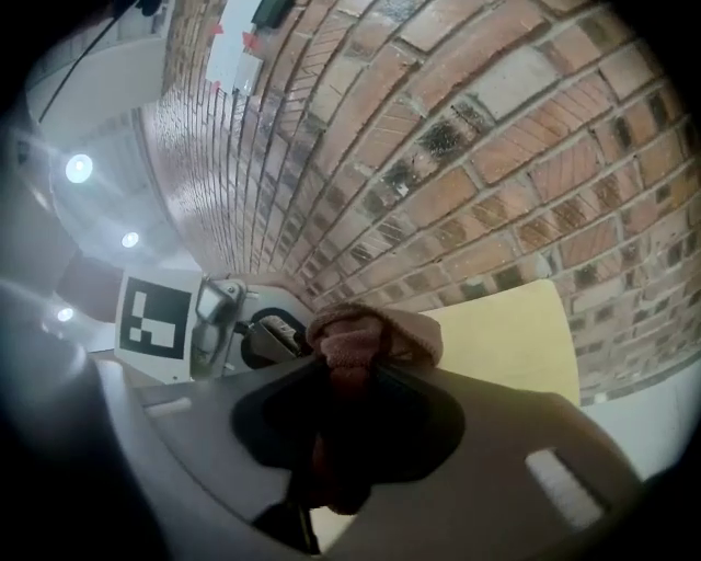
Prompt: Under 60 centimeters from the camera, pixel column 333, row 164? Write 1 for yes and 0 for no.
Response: 1

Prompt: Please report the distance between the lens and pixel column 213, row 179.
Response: 52.5 centimeters

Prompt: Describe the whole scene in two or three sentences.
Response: A wide, fisheye view shows a gripper with dark pads holding a bunched reddish-brown cloth. Behind it is a patterned brick wall, with a flat yellow item to the right and a black-and-white square marker to the left. Bright round lights shine from the ceiling on the left side.

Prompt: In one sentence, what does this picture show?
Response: It shows a close-up fisheye view of a gripper and a reddish-brown piece of fabric in front of a brick wall.

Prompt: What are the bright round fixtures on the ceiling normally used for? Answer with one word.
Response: Lighting

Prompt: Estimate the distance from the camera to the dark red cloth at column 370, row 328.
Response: 9.4 centimeters

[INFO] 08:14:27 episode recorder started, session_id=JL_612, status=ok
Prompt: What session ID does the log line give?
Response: JL_612

